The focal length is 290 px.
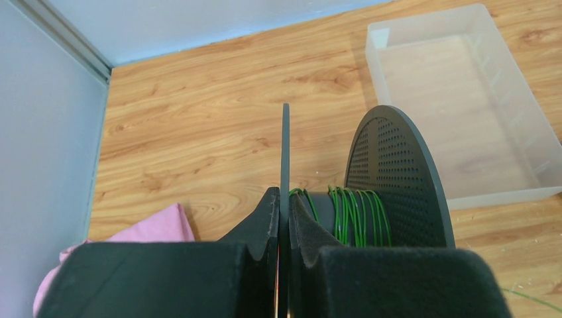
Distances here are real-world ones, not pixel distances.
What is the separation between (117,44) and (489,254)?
70.0 cm

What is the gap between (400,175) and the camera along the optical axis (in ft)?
0.48

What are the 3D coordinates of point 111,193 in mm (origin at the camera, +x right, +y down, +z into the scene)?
(-280, 51, 455)

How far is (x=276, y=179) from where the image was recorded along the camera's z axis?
422 mm

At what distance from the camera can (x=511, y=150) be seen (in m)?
0.38

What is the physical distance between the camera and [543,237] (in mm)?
336

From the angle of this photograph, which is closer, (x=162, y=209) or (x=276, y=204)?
(x=276, y=204)

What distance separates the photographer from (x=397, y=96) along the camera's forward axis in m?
0.44

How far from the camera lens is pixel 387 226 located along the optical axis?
0.506ft

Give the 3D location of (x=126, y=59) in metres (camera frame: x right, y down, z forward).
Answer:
(-0.331, -0.211, 0.587)

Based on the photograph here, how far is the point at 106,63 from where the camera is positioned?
1.907 feet

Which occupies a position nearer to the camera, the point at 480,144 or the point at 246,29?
the point at 480,144

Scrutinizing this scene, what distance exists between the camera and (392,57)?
1.553ft

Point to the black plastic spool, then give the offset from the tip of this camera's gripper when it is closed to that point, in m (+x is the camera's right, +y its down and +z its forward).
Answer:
(397, 172), offset (0.059, -0.013, 0.000)

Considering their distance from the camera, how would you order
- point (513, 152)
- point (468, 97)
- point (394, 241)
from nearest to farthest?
point (394, 241), point (513, 152), point (468, 97)

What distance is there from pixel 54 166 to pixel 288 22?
0.48 metres

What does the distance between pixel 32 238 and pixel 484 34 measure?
2.370ft

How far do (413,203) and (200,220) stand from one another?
34.2 cm
